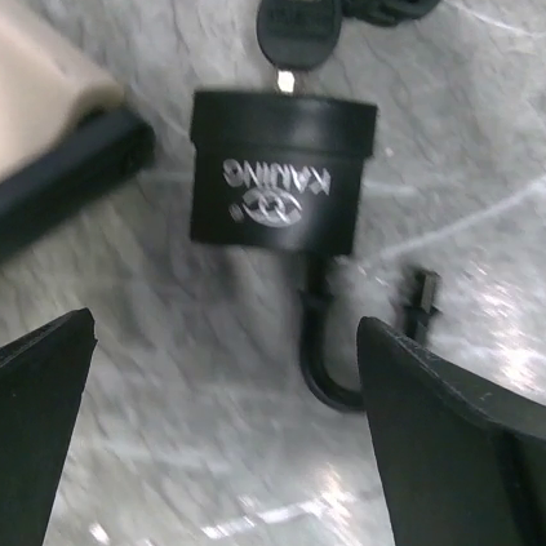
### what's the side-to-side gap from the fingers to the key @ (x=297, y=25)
Right by 2.1 centimeters

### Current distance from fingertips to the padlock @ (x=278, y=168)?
Approximately 5.0 centimeters

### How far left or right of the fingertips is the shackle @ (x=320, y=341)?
Right by 3.2 centimeters

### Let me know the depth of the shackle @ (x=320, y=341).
Approximately 17.4 centimeters

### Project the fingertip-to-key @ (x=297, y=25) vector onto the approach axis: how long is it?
Approximately 7.5 centimeters

